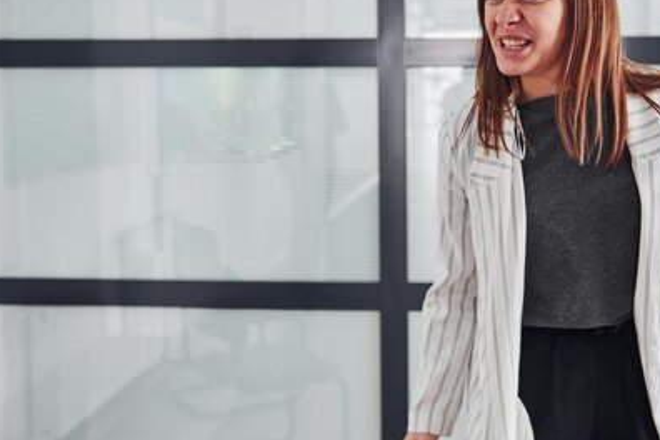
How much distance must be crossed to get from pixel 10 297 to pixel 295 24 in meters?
1.19

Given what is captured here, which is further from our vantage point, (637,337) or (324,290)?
(324,290)

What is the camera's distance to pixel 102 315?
2.77m

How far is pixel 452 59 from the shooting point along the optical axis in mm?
2489

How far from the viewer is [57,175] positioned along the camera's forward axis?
273 cm

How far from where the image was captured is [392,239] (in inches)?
102

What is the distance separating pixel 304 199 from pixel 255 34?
1.62ft

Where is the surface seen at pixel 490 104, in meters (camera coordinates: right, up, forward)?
(0.27, 0.19, 1.48)

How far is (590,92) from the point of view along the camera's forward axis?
1421 mm

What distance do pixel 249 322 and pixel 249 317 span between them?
15 millimetres

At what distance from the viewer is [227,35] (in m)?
2.60

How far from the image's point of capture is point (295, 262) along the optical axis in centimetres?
266

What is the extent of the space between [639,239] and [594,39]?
33 cm

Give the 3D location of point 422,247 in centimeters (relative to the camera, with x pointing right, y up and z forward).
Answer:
(27, -8, 259)

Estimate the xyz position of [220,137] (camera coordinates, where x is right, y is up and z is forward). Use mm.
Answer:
(-317, 241, 2642)

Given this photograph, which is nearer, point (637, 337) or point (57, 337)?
point (637, 337)

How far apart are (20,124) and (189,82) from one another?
0.53 m

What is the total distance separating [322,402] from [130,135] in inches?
38.1

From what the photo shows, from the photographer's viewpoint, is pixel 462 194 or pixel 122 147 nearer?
pixel 462 194

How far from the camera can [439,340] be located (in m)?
1.55

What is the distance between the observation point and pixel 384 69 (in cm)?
252
